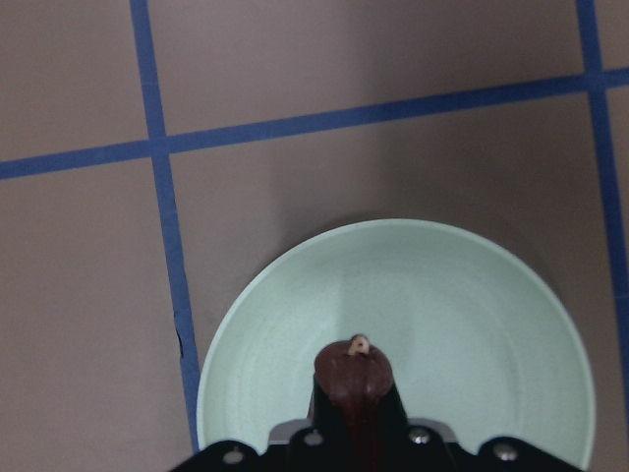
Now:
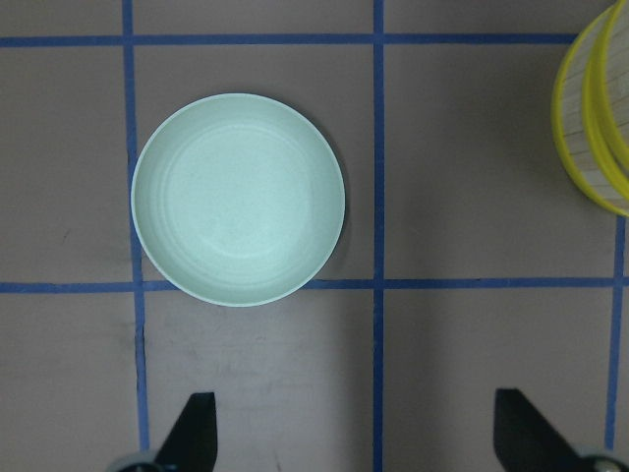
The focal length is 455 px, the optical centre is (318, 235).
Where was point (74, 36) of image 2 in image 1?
[68, 153]
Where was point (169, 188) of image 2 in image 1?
[260, 391]
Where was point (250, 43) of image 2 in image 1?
[369, 122]
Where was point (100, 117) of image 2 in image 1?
[127, 282]
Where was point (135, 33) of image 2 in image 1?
[170, 134]
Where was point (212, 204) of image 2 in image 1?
hidden
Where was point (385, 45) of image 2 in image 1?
[609, 90]
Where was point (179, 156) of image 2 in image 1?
[271, 335]
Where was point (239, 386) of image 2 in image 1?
out of view
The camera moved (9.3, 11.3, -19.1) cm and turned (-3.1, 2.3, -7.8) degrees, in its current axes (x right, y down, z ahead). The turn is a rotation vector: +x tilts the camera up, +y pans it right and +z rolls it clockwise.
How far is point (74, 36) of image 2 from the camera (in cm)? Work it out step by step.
In image 1: (68, 153)
Lens distortion: small
Corrected for the turn = (68, 153) rotated by (3.1, -2.3, 7.8) degrees = (56, 89)
Disparity in y = 89 - 36 = 53 px
Pixels from centre = 89 - 235 = -146 px
Depth = (focal length * move down - pixels from centre * move ahead) / disparity = (455 * 11.3 - (-146) * (-19.1)) / 53 = (5141.5 - 2788.6) / 53 = 2352.9 / 53 = 44.4 cm
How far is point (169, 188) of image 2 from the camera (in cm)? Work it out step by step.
In image 1: (260, 391)
Lens distortion: small
Corrected for the turn = (260, 391) rotated by (3.1, -2.3, 7.8) degrees = (224, 355)
Disparity in y = 355 - 188 = 167 px
Pixels from centre = 355 - 235 = 120 px
Depth = (focal length * move down - pixels from centre * move ahead) / disparity = (455 * 11.3 - 120 * (-19.1)) / 167 = (5141.5 - (-2292)) / 167 = 7433.5 / 167 = 44.5 cm
